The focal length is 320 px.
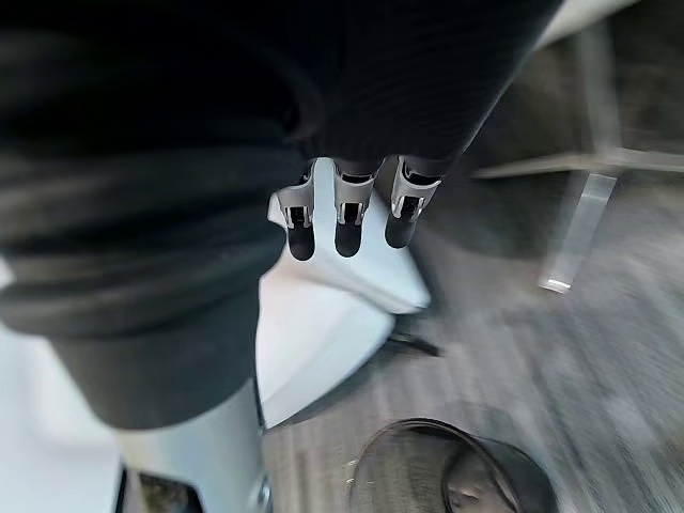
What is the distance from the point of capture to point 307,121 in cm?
5.9

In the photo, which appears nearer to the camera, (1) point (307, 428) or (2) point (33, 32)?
(2) point (33, 32)

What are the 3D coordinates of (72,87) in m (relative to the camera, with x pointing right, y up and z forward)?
(-0.032, 0.023, 0.040)

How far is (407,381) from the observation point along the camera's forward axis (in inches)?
27.06

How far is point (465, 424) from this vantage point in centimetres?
58.3

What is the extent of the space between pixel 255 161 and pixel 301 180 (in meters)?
0.054

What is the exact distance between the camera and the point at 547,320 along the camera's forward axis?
54.9 centimetres

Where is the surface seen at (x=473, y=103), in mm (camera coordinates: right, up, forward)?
(28, 33, 63)

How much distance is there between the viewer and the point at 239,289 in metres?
0.060

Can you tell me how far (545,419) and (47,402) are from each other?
38.23 inches

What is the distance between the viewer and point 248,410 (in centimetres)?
6.8

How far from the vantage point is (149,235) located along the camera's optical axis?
4.9 centimetres

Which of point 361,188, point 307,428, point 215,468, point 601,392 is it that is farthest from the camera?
point 307,428

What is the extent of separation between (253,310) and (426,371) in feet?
2.182

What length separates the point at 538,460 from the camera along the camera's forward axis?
0.501m

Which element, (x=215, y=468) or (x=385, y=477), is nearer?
(x=215, y=468)

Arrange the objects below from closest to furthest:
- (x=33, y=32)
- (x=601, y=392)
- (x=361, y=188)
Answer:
(x=33, y=32) → (x=361, y=188) → (x=601, y=392)

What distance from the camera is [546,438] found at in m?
0.503

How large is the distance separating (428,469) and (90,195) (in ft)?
2.100

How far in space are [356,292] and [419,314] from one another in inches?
9.85

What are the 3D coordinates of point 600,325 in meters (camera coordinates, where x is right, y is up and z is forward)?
(0.421, -0.088, 0.501)

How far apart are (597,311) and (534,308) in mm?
87

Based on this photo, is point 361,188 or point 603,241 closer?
point 361,188
